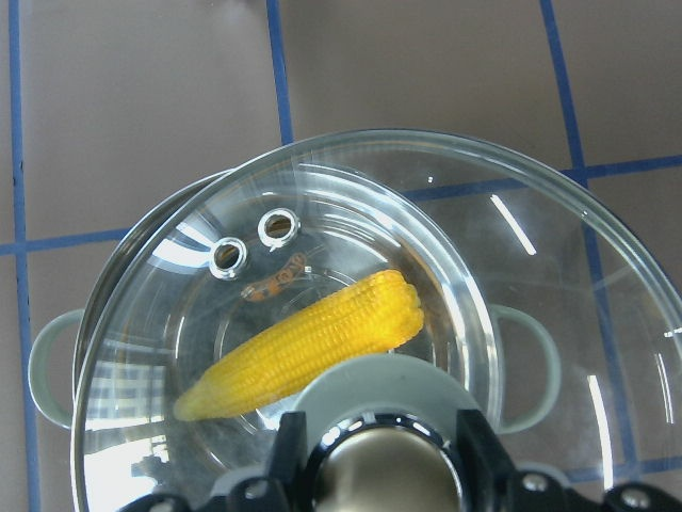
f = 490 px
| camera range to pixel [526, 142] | 412 millimeters. |
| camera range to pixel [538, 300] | 383 millimeters. |
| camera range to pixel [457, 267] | 248 millimeters. |
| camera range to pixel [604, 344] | 377 millimeters. |
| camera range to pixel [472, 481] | 135 millimeters. |
